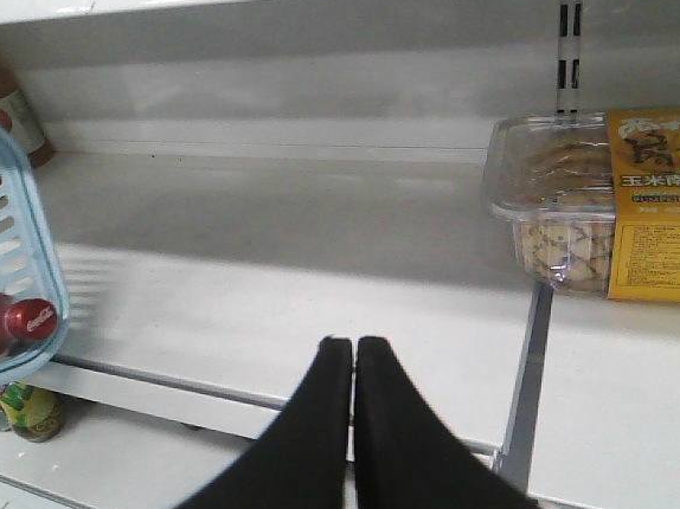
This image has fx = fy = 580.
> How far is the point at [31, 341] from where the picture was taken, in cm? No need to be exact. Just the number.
47
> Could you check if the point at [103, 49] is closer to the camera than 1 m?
Yes
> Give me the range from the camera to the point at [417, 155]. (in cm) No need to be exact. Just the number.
65
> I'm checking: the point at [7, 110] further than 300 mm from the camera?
Yes
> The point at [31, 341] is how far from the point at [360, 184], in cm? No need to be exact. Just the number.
35
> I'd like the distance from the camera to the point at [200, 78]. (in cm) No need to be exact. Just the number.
71
